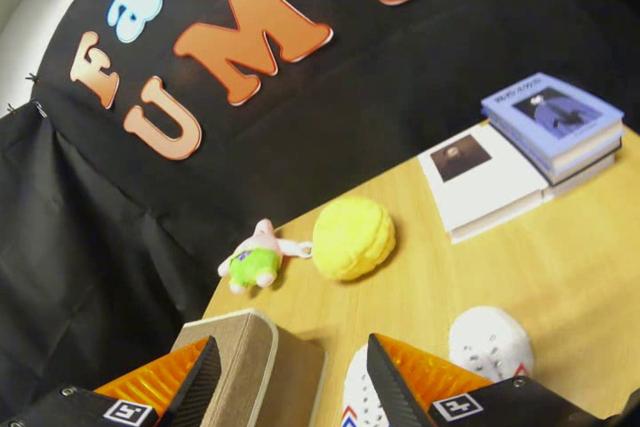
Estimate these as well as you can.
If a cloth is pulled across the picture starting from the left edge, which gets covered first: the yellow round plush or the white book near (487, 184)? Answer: the yellow round plush
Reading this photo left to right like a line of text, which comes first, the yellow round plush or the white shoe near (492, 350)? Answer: the yellow round plush
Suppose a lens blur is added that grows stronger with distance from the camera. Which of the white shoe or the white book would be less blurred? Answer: the white shoe
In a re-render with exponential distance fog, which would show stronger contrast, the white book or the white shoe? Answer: the white shoe
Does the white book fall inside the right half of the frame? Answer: yes
